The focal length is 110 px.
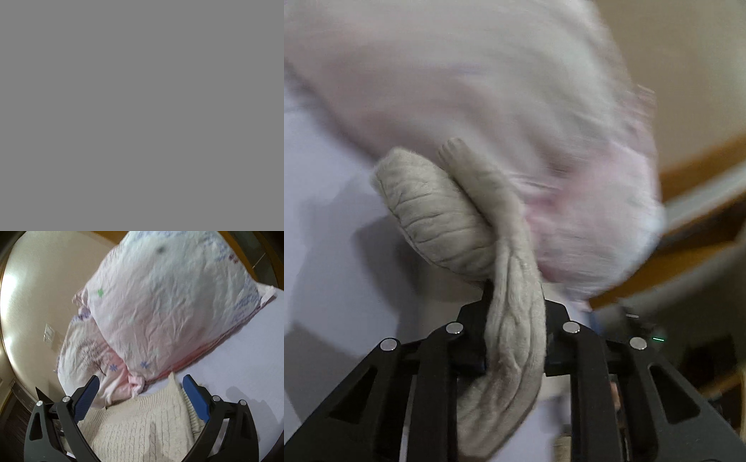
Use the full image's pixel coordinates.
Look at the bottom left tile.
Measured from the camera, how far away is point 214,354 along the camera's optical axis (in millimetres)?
149

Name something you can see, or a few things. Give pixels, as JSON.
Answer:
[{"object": "cream wall", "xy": [35, 302]}, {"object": "cream cable-knit garment", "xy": [142, 426]}, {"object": "white sheet", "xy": [248, 364]}]

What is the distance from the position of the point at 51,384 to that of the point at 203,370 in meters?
1.129

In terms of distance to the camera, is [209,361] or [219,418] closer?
[219,418]

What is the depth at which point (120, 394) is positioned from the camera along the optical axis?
251 millimetres

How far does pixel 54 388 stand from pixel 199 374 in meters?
1.175

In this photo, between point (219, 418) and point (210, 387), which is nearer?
point (219, 418)

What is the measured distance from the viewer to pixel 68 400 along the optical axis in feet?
0.197

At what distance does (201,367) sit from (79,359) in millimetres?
296

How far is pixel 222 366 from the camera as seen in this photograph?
125mm

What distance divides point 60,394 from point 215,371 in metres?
1.210

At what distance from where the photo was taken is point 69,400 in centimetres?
6.0

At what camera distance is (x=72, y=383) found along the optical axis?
0.302 m

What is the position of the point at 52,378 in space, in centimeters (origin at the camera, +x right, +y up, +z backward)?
(-74.3, -25.3, -65.0)

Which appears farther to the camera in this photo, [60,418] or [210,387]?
[210,387]

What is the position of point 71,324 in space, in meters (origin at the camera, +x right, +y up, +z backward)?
(-0.202, 0.067, -0.262)

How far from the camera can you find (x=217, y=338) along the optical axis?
0.153m

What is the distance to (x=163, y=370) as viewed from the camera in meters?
0.200
